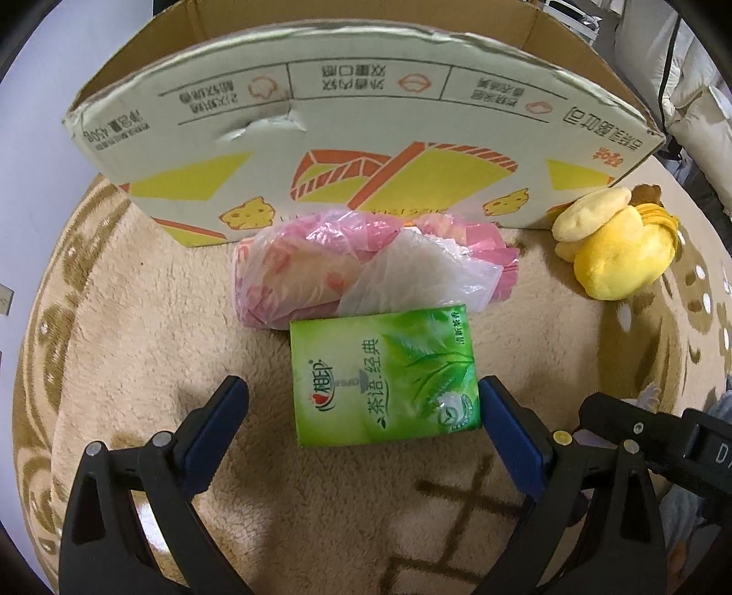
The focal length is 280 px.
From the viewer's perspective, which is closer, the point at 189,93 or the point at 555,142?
the point at 189,93

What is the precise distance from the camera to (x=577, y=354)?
0.133 metres

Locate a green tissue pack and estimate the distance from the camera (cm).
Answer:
[384, 373], 10.3 cm

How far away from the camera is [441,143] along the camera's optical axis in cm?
8.4

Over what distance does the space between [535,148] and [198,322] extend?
17.6 cm

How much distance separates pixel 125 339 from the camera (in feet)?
0.407

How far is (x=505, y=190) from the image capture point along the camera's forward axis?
0.113 m

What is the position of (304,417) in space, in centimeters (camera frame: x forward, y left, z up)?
(10.0, 2.2, -4.5)

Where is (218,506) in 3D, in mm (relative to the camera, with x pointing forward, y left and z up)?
(102, 75, -108)

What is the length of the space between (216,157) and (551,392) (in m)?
0.192

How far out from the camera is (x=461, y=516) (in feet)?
0.351

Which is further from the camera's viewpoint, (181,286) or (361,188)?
(181,286)

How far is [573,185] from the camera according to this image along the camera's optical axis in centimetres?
10.4

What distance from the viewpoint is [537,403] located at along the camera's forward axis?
0.125 metres

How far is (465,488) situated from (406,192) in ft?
0.477

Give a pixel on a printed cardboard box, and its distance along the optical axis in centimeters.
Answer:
[357, 133], 7.8 centimeters

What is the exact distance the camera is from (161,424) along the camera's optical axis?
4.46 inches

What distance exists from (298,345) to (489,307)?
3.93 inches

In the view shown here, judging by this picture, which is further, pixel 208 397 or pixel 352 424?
pixel 208 397

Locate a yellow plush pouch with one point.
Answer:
(613,238)
